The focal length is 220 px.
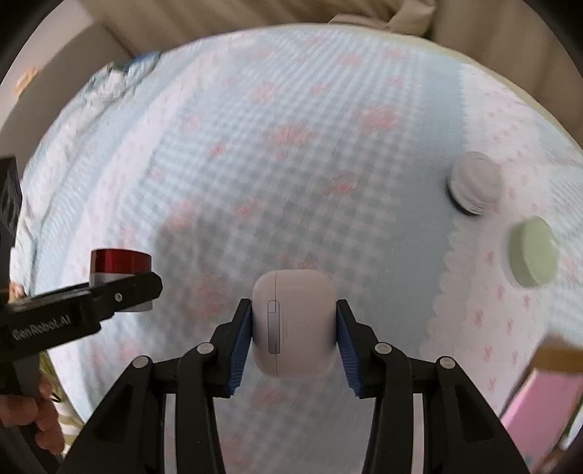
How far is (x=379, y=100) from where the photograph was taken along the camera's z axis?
0.225m

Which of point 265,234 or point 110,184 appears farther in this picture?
point 110,184

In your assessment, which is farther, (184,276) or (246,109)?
(246,109)

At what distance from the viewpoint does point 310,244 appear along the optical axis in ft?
0.652

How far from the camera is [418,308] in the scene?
16.6cm

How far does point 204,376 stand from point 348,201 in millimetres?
185

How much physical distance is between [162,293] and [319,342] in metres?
0.197

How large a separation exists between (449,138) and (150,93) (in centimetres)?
63.2

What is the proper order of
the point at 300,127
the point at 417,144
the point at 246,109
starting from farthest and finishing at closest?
1. the point at 246,109
2. the point at 300,127
3. the point at 417,144

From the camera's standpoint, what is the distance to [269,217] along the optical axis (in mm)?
213

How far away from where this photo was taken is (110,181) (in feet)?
0.986

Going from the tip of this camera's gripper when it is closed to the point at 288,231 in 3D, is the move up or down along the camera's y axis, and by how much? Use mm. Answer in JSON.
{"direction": "up", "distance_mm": 54}

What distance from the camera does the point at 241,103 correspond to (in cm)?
26.9

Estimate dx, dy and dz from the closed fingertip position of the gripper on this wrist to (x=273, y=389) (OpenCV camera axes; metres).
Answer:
(-0.017, 0.088, 0.042)

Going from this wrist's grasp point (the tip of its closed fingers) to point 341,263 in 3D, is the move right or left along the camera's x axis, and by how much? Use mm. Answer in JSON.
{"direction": "right", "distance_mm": 43}

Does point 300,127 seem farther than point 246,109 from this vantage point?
No

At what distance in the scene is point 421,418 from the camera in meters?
0.135

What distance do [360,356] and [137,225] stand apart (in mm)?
304

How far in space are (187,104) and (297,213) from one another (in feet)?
1.011

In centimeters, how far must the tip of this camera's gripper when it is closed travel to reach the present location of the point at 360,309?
7.5

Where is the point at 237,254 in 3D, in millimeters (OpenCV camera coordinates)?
(-51, 5, 210)

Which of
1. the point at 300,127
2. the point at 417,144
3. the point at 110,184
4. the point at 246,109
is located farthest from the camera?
the point at 110,184

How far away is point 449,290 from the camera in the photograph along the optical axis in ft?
0.534

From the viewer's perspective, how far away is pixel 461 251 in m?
0.168

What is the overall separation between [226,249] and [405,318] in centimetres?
17.7

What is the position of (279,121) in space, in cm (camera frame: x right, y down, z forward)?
(-1.4, -15.8, 24.3)

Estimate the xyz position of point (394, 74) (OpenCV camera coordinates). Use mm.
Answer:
(158, -266, 234)
